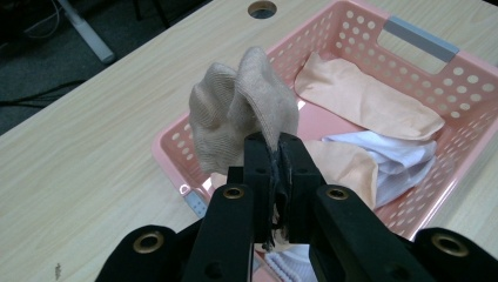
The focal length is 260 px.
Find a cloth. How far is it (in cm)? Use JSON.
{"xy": [334, 85], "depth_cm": 34.3}
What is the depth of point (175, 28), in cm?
42.5
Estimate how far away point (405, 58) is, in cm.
36.8
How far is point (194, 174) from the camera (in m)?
0.30
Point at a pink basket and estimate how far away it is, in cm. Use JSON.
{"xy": [340, 34], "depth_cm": 34.3}
